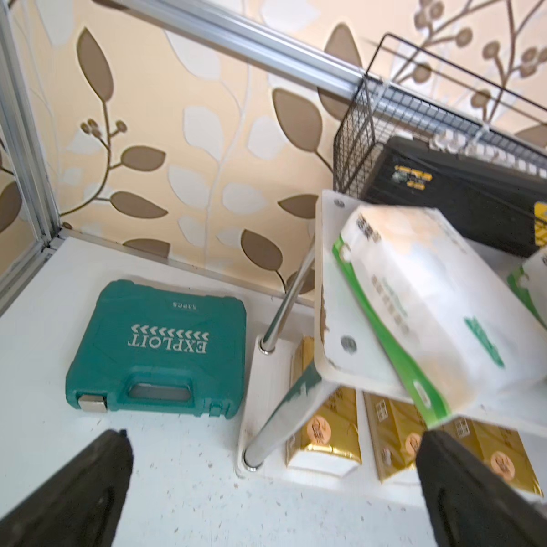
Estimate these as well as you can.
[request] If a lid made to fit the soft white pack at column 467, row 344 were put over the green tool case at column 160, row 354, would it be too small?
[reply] yes
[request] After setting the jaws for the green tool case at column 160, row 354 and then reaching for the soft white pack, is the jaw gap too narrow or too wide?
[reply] too wide
